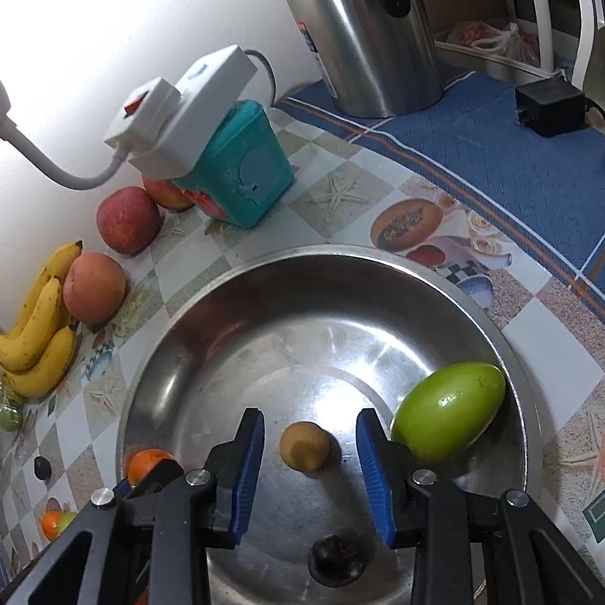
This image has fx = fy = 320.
At what distance from the camera does the green oval fruit seen at column 452, row 406 appear? No need to be exact. roughly 11 cm
Before the grasp: does the small brown round fruit seen at column 304, row 444 fit within a 5 cm grip aperture? yep
What is the depth value of the bowl? No need to be exact. roughly 18 cm
